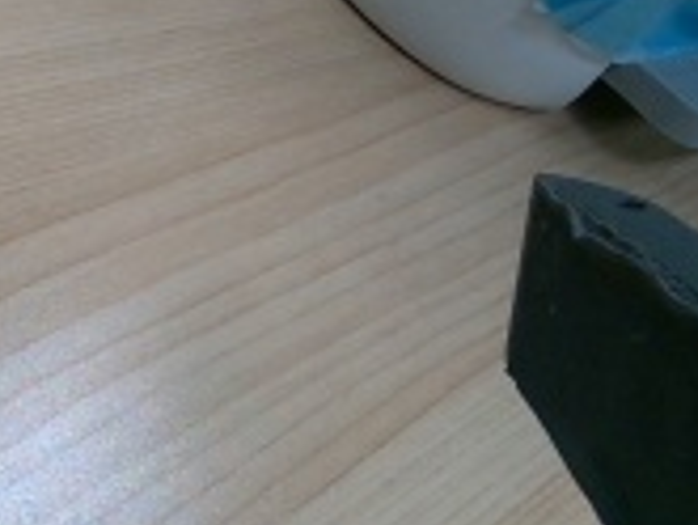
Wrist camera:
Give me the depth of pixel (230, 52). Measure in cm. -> Approx. 24.6 centimeters.
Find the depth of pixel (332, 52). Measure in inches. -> Approx. 10.4 inches.
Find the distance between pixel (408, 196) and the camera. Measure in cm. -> Approx. 23.9 centimeters.
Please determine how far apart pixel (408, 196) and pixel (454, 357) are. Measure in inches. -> Approx. 1.9 inches.
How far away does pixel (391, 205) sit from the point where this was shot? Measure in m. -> Approx. 0.235 meters.
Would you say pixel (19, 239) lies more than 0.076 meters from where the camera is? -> Yes.
